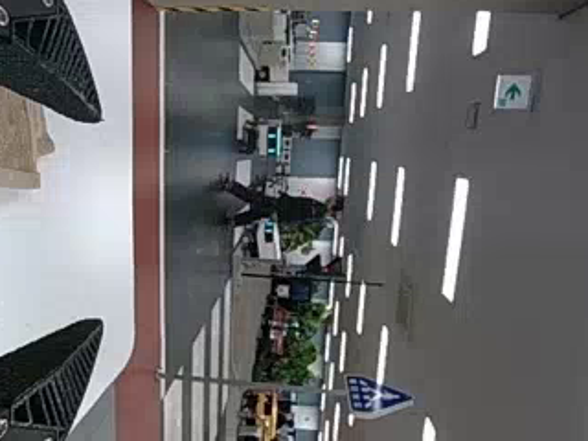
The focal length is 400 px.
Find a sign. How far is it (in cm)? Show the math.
Pixel: (515, 85)
Endpoints: (495, 92), (530, 92)
Apparent size = 530 - 495 = 35 px
True size ≈ 23.2 cm
Depth = focal length · true size / apparent size = 400 · 23.2 / 35 = 265.1 cm
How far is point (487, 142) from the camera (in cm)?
347.3
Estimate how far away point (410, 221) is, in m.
5.78
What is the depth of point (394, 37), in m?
7.68
